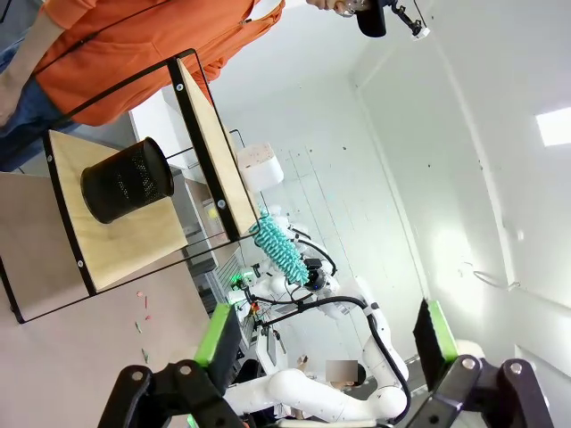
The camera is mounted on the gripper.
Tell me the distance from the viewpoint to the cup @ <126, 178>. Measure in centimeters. about 36.3 centimeters
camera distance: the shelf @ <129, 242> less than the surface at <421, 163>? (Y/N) Y
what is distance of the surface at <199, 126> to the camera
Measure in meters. about 0.302 meters
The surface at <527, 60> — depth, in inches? about 46.8 inches
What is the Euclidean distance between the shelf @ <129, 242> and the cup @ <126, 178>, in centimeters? about 11.6 centimeters
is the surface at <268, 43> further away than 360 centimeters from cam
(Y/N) N
